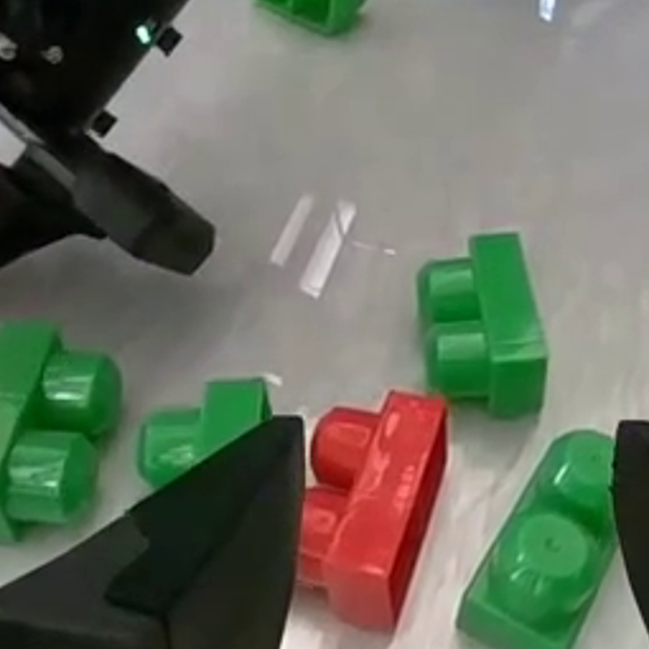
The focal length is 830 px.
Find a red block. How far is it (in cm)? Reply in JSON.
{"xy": [380, 497], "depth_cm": 23.3}
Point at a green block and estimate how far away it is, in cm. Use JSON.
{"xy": [540, 551], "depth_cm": 21.7}
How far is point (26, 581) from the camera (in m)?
0.065
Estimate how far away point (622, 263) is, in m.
0.354
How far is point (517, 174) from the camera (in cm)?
39.4
